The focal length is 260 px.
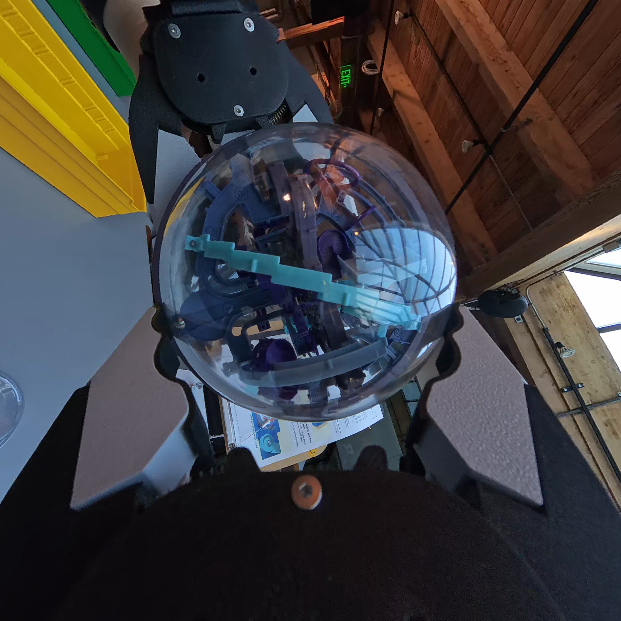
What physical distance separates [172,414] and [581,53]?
320.9 centimetres

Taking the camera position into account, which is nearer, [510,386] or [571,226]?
[510,386]

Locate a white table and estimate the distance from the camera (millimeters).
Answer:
(50,268), 417 millimeters

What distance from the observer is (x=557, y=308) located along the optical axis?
289.4 cm

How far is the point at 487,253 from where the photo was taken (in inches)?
122.19

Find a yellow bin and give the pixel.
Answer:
(60, 117)

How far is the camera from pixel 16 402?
1.055 ft

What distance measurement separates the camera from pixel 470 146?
2.805 meters

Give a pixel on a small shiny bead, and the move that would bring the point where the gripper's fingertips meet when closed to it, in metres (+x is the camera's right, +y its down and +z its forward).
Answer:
(180,323), offset (-0.059, 0.019, -0.031)

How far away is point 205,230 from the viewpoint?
12.4 centimetres

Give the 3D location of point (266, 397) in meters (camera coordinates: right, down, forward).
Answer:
(-0.020, 0.040, 0.122)

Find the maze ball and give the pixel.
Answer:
(302, 275)

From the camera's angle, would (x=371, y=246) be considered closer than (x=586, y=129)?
Yes

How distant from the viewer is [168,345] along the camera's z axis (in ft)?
0.325

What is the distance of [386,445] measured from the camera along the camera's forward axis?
400.0 cm

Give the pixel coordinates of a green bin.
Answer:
[91, 43]

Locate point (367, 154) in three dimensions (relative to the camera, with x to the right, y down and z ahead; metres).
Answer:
(0.027, -0.074, 0.124)

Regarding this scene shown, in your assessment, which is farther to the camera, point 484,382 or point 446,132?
point 446,132

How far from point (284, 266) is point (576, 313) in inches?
159.07

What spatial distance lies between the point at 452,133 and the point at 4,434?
4.385 m

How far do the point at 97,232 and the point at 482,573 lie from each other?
28.23 inches

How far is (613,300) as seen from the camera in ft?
9.087
